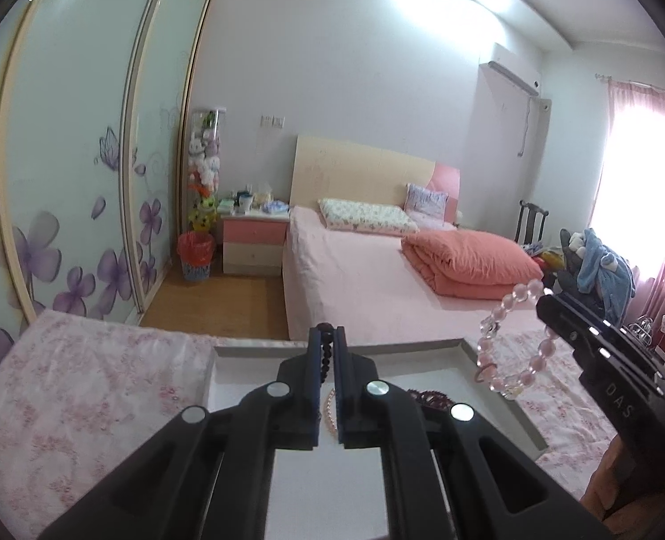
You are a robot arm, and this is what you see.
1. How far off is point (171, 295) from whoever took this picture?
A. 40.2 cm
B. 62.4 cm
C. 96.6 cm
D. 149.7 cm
D
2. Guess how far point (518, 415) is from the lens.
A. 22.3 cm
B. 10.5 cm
A
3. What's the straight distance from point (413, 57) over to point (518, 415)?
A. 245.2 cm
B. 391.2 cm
A
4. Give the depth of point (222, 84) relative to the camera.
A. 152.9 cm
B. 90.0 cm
A
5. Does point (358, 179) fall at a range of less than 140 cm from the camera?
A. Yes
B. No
B
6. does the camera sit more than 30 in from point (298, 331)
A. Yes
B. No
A
